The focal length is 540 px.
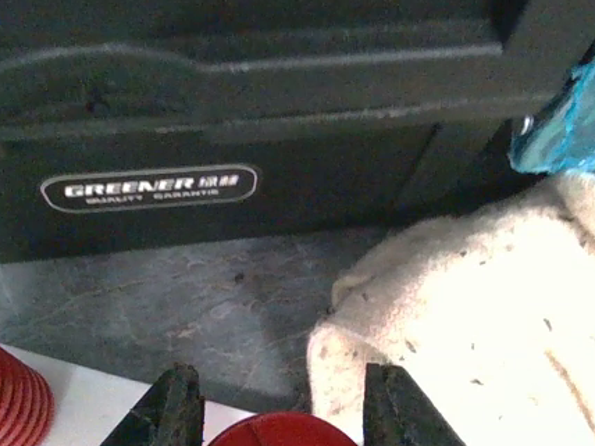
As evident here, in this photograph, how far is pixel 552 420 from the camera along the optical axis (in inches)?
5.72

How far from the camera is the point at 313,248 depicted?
0.686ft

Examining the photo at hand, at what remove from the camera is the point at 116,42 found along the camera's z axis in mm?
103

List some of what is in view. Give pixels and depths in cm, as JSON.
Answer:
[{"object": "cream work glove", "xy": [533, 350], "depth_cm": 15.1}, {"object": "black toolbox", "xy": [185, 59], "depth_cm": 10.4}]

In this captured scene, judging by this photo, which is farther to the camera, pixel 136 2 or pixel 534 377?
pixel 534 377

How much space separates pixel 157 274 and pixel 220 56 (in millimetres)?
115

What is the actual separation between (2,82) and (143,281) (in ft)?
0.357

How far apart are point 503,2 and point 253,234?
4.74 inches

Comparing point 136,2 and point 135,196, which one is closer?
point 136,2

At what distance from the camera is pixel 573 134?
5.48 inches

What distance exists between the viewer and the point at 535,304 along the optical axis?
15.0cm

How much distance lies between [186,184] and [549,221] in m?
0.108

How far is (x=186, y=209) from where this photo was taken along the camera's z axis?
0.173 metres

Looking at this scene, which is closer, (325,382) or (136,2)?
(136,2)

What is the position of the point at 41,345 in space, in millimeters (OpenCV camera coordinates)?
(-90, 43, 186)

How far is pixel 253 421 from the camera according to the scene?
8.0cm

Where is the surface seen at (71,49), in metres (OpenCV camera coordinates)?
(-0.043, -0.033, 0.102)

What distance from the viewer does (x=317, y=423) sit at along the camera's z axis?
3.14 inches
